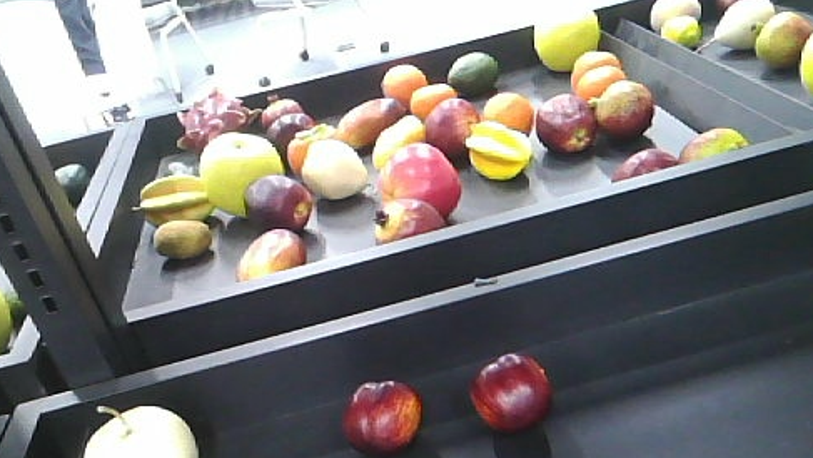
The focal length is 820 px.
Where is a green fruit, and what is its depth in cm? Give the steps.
Location: (474, 71)
Opposite edges: (448, 74), (498, 74)
Apparent size = 498 − 448 = 50 px
Physical size ≈ 8.4 cm
Depth = focal length × physical size ÷ apparent size = 820 × 8.4 ÷ 50 = 137.8 cm
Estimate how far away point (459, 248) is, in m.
0.832
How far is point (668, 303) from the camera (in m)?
0.777
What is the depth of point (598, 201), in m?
0.838
